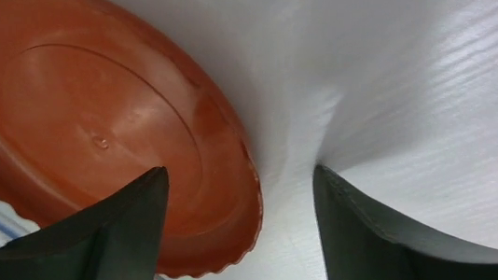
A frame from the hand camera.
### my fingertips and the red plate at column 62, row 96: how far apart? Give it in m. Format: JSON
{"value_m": 0.084}

